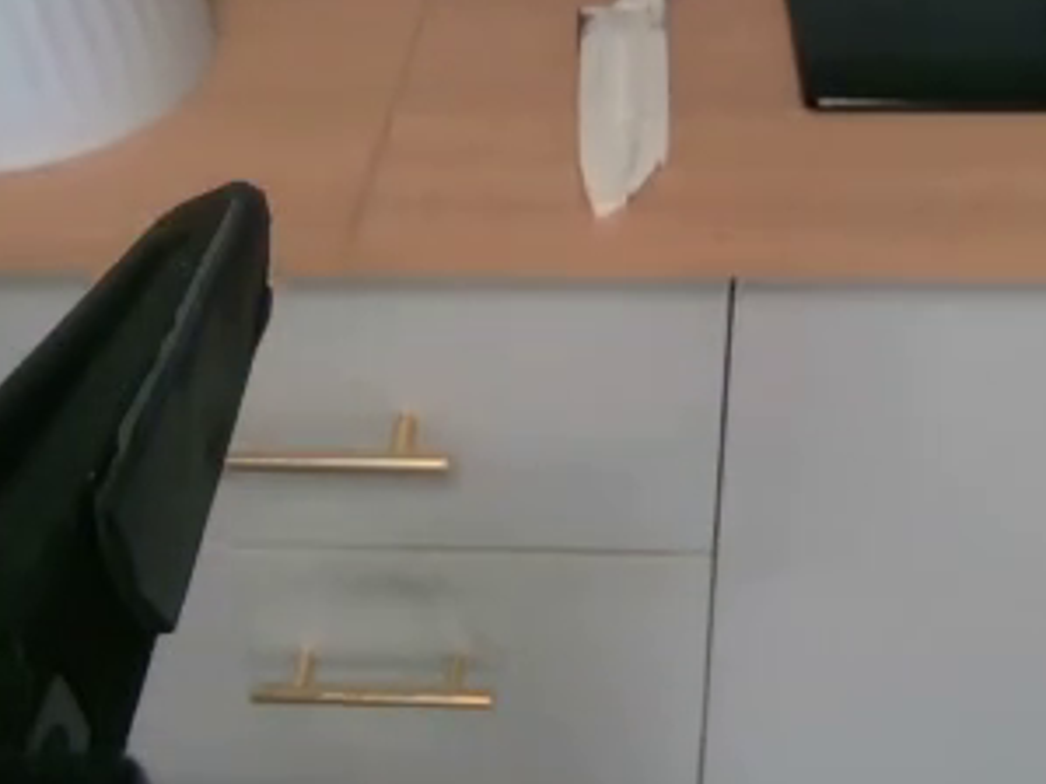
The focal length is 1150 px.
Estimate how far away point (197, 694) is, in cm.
73.0
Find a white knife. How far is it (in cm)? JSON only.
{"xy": [627, 26], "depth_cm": 53.6}
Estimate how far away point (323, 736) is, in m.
0.765
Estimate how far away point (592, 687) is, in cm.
70.7
